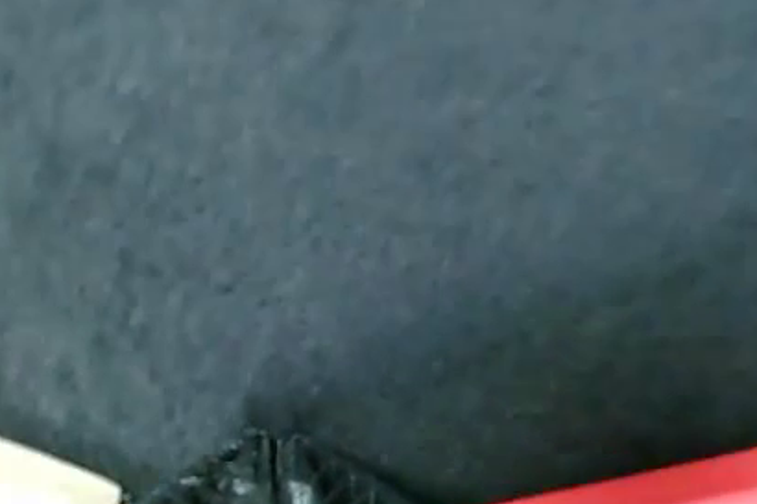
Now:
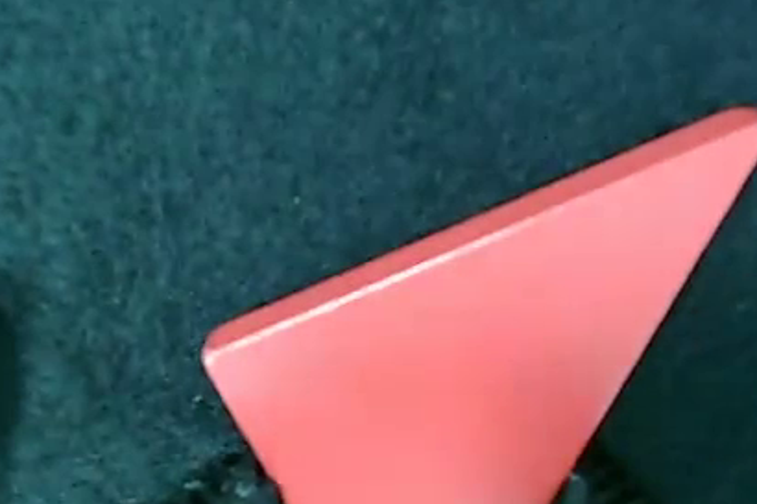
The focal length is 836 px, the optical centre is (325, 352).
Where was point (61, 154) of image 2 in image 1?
[217, 378]
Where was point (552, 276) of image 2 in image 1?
out of view
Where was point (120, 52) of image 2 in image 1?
[286, 309]
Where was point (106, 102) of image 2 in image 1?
[265, 344]
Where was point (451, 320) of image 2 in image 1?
out of view
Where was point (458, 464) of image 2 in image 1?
out of view
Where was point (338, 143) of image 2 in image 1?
[464, 399]
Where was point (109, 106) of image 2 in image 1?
[267, 347]
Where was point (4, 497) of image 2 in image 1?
out of view
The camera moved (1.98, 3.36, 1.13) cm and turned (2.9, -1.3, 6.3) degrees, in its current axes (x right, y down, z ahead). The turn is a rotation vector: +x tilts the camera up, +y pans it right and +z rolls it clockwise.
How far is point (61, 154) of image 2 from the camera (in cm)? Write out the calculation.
Match in image 1: (217, 378)
Lens distortion: small
Without the rotation = (217, 378) rotated by (-2.9, 1.3, -6.3) degrees = (242, 431)
Disparity in y = 431 - 154 = 277 px
Pixels from centre = 431 - 352 = 79 px
Depth = (focal length · move down - pixels from centre · move ahead) / disparity = (836 · 3.36 - 79 · 1.13) / 277 = (2808.96 - 89.27) / 277 = 2719.69 / 277 = 9.8 cm
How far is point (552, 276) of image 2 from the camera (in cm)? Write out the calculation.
Match in image 1: out of view, so can't triangulate
Depth by eye ≈ 9.6 cm
